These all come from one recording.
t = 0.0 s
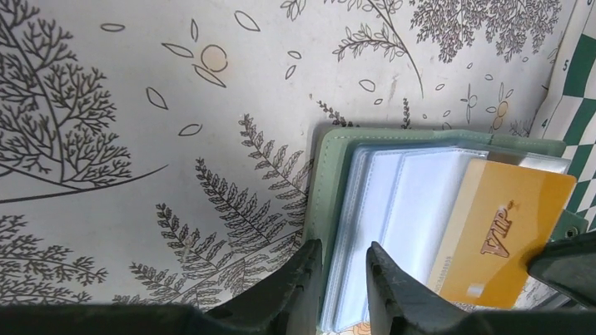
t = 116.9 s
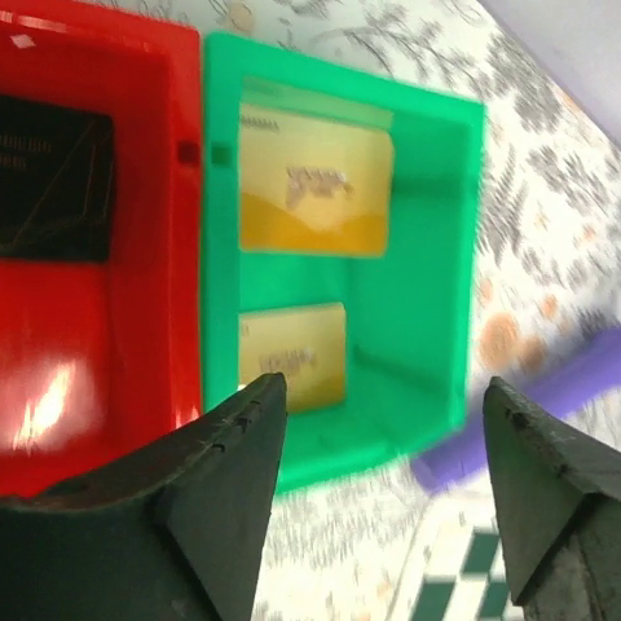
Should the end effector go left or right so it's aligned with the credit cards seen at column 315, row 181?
left
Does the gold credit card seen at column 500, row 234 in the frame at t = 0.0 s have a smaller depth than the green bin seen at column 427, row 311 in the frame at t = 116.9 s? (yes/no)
yes
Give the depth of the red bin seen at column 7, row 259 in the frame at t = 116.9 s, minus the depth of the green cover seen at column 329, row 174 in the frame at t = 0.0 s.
4.3 cm
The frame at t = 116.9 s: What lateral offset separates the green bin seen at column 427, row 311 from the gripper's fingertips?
right 1.9 cm
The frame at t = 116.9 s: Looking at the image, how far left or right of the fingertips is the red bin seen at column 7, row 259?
left 12.3 cm
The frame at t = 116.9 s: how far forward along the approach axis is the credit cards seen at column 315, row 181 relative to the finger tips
approx. 11.2 cm
